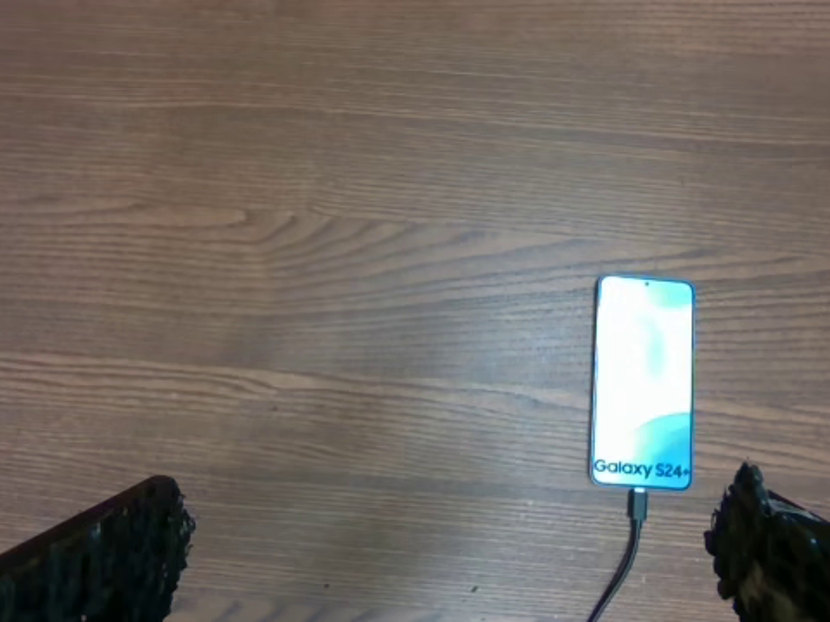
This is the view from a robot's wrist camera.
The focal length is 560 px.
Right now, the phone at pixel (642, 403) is 35.4 centimetres from the gripper tips.
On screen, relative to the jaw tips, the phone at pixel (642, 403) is higher.
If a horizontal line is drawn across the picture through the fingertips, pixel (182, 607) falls below it.
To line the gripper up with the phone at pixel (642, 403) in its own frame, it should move 13.5 centimetres right and 17.4 centimetres down.
